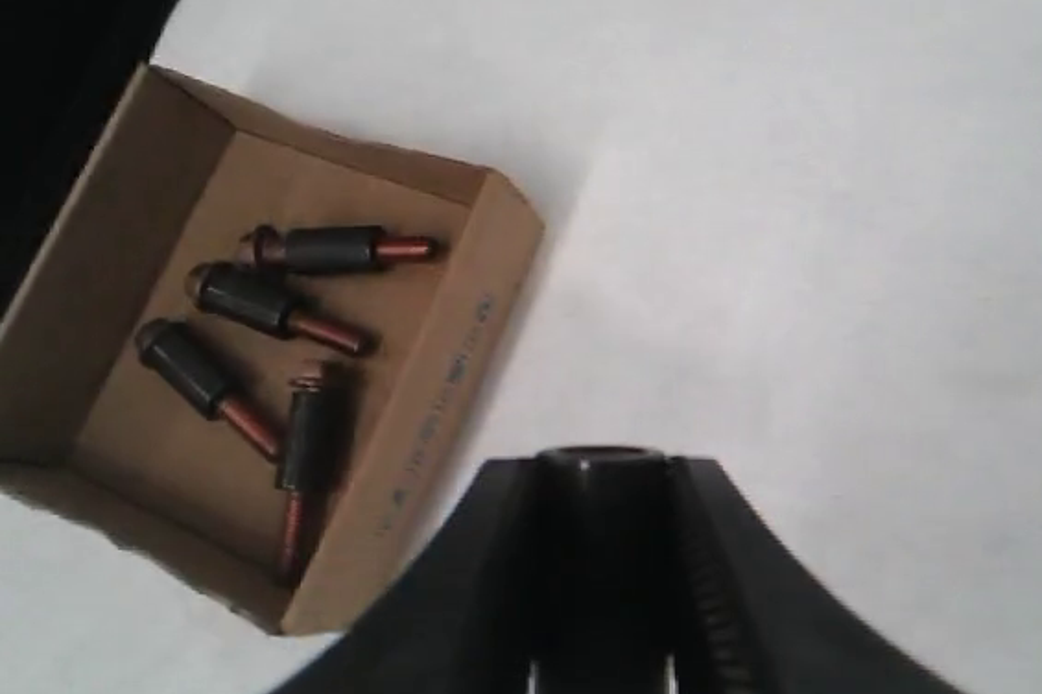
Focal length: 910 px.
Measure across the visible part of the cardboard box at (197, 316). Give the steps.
Real span ≈ 15.1 cm
Opposite edges: (42, 247), (456, 433)
Span in the image = √((456 - 42)² + (433 - 247)²) = 454 px
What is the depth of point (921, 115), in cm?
28.8
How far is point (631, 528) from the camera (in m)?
0.104
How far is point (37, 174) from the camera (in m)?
0.365
